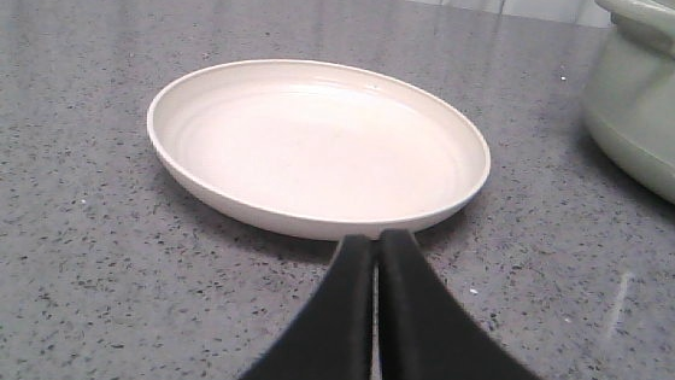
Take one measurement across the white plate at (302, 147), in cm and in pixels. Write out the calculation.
Actual size ≈ 18.1 cm
Edges: (148, 127), (487, 173)
Apparent size = √((487 - 148)² + (173 - 127)²) = 342 px
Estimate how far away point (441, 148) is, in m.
0.376
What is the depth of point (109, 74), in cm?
42.9
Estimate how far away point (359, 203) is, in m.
0.319
